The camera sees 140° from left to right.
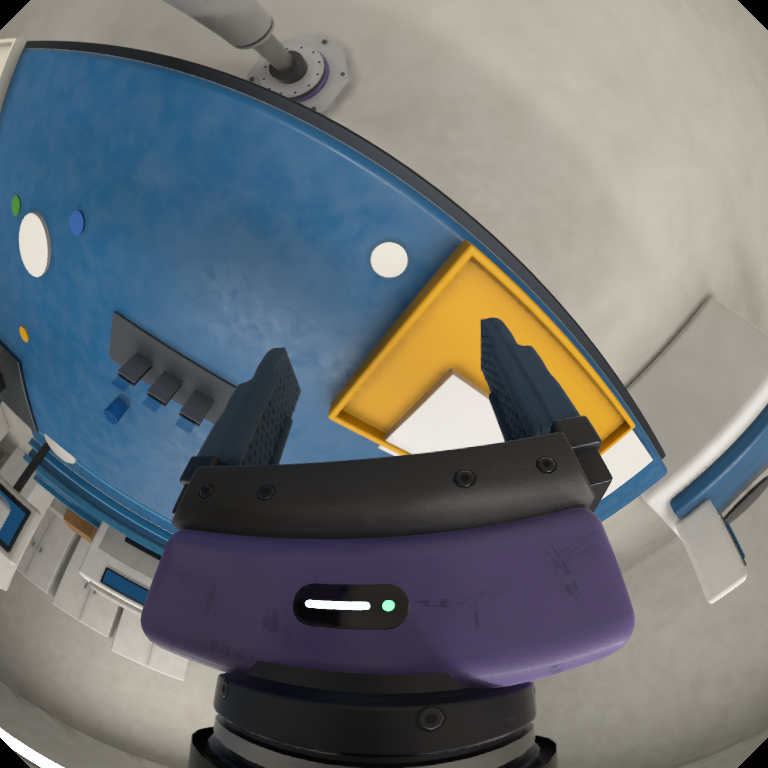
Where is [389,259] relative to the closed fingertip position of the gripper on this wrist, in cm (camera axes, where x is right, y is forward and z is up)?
(0.6, 16.9, 12.1)

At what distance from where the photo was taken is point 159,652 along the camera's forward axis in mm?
2981

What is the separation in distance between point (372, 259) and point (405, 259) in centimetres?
3.6

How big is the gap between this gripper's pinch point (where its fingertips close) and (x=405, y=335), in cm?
21.6

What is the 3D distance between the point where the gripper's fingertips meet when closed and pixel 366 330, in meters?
0.23

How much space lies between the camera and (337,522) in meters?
0.06

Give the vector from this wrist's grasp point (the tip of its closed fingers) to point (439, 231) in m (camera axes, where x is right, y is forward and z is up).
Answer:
(0.059, 0.153, 0.149)

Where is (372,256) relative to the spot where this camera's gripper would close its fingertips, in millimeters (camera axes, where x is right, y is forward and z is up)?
(-13, 167, 124)

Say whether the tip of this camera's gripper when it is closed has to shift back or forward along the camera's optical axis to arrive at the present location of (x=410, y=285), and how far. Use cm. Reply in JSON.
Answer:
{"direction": "forward", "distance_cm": 19.0}

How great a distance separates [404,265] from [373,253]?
0.119ft

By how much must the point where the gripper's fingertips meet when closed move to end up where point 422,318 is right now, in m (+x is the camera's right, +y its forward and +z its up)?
(0.044, 0.197, 0.061)

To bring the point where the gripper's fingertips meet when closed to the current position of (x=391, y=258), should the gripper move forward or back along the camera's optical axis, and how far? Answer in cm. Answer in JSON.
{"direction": "forward", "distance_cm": 16.8}

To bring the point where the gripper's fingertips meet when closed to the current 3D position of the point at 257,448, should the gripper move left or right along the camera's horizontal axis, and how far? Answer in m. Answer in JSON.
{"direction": "left", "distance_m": 0.048}

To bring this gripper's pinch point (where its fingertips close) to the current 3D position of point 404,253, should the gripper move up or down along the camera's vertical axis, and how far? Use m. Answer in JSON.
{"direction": "up", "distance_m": 0.127}

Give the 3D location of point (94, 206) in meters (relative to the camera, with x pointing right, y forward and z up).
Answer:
(-0.405, 0.254, 0.248)

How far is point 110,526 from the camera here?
2.38 metres

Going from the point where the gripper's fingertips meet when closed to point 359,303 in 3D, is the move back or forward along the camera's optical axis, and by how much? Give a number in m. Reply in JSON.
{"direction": "forward", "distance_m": 0.204}

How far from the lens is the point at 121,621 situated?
291.9 cm

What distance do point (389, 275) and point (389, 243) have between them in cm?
3.6

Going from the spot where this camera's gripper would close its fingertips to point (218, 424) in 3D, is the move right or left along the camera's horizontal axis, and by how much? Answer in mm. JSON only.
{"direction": "left", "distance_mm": 61}
